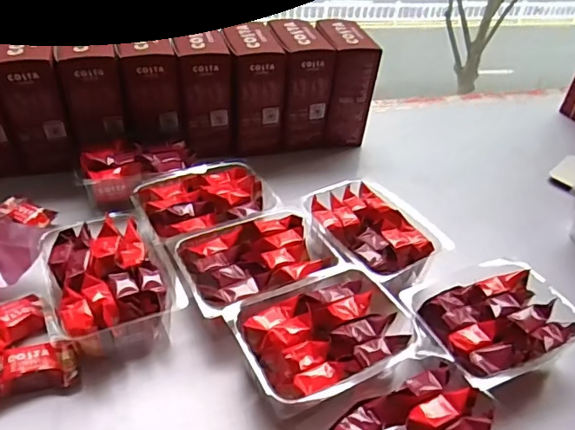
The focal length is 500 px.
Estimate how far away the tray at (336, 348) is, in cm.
35.9
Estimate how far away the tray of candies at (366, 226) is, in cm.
44.7
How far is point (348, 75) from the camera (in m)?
0.573
